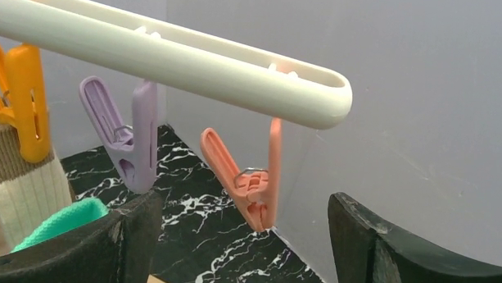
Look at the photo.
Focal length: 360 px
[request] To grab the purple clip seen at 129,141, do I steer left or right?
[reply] left
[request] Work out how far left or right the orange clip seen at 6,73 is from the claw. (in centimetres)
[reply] 10.1 cm left
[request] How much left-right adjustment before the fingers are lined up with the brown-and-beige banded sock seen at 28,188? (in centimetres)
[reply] 11.2 cm left
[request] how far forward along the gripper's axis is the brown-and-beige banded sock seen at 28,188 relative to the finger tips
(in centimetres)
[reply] 2.3 cm
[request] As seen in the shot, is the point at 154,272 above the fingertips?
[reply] no
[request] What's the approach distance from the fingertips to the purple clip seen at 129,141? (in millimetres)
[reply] 25 mm
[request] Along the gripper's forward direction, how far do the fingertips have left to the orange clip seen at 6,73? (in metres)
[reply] 0.043 m
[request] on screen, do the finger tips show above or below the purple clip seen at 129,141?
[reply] below
